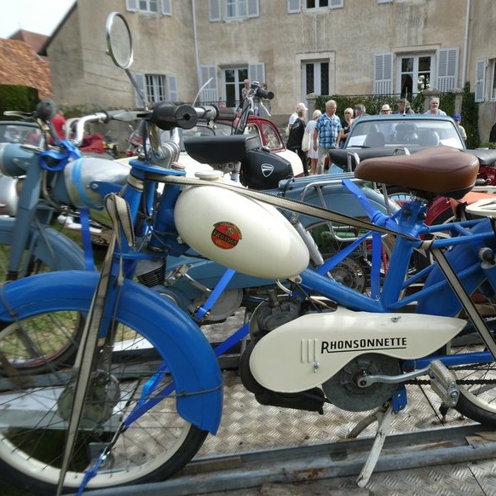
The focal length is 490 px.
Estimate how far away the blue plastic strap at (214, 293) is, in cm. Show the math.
Opposite edges: (232, 270), (196, 321)
Real size ≈ 30.0 cm
Size in pixels = √((232 − 196)² + (321 − 270)²) = 62 px
Distance from the camera = focal length × real size / size in pixels = 490 × 30.0 / 62 = 237.1 cm
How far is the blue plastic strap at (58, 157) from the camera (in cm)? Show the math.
Opposite edges: (41, 168), (76, 147)
Real size ≈ 18.6 cm
Size in pixels = √((76 − 41)² + (168 − 147)²) = 41 px
Distance from the camera = focal length × real size / size in pixels = 490 × 18.6 / 41 = 222.3 cm
